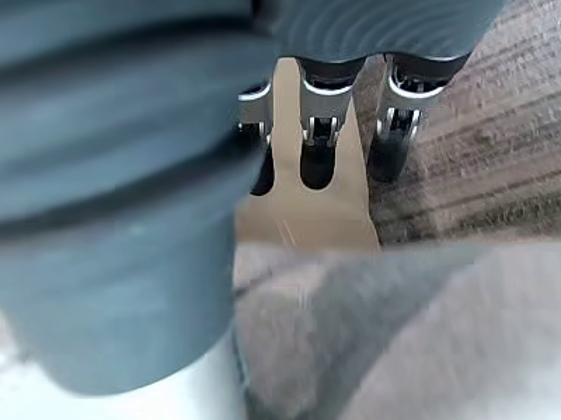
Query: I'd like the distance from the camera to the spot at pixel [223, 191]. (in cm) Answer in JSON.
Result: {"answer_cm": 6.0}
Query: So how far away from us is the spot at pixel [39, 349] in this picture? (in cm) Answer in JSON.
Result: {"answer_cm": 6.7}
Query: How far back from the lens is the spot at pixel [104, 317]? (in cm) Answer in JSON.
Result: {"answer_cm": 6.2}
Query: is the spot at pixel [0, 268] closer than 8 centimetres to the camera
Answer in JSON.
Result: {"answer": true}
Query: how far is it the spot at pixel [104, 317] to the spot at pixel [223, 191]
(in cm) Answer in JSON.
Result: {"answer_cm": 2.5}
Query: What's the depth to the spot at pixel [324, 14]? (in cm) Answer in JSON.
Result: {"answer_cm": 7.5}
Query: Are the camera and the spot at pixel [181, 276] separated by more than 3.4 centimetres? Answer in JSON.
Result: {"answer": true}
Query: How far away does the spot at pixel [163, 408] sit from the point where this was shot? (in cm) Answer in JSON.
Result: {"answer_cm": 7.7}
